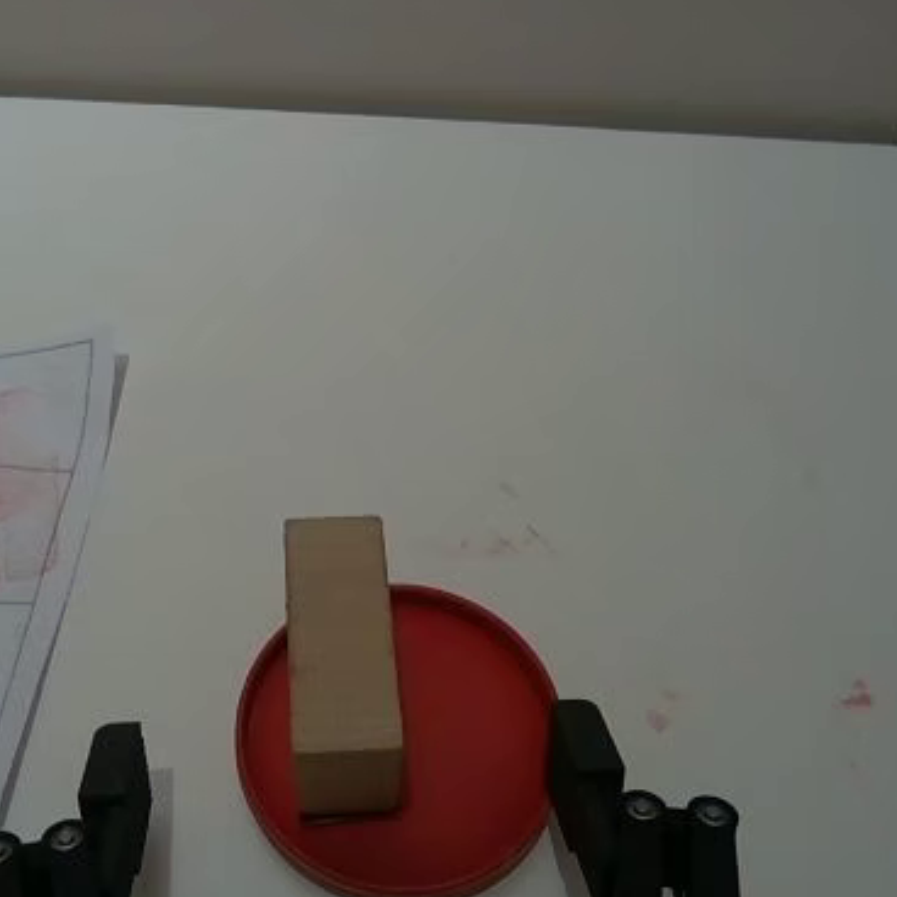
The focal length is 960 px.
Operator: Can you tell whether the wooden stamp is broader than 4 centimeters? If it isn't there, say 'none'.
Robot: Nope.
